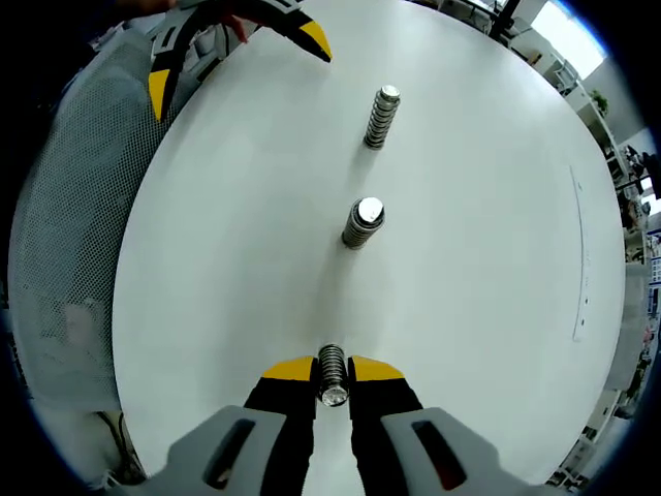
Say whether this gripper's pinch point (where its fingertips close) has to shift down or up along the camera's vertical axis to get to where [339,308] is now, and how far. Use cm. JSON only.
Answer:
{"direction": "up", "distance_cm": 2.8}

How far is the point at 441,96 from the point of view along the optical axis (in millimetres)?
170

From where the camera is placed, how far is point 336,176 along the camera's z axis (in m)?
0.152

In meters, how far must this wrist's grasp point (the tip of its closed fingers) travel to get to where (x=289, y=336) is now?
0.037

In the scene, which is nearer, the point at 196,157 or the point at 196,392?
the point at 196,392

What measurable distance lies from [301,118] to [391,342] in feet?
0.625

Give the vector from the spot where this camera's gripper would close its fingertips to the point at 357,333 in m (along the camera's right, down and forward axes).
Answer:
(0.012, -0.010, 0.014)

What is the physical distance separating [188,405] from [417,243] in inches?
9.22

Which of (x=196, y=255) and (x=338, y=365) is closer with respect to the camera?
(x=338, y=365)

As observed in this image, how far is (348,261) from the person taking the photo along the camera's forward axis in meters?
0.145

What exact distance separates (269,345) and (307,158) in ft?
0.453

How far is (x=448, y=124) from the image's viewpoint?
16.5 centimetres

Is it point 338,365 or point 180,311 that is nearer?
point 338,365

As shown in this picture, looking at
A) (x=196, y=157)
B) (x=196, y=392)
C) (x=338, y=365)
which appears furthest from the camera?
(x=196, y=157)

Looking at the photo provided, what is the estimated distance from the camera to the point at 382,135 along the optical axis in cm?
13.9

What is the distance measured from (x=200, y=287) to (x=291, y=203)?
9.2cm

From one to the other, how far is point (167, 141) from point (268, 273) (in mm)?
181

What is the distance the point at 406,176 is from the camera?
0.506 ft

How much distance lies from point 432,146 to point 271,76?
177 millimetres

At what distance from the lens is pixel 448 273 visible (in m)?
0.147

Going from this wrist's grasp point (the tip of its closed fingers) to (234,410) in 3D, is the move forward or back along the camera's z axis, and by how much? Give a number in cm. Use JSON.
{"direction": "back", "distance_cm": 7.2}

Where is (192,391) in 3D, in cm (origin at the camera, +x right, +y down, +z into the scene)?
(-11.7, 11.2, 12.7)

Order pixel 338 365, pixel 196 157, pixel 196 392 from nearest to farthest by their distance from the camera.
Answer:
pixel 338 365, pixel 196 392, pixel 196 157

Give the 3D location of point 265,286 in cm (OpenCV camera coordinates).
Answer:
(-4.6, 2.0, 14.0)

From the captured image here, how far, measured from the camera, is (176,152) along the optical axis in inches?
5.90

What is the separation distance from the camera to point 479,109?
17.2 centimetres

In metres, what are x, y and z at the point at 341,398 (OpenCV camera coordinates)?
(0.003, 0.066, 0.086)
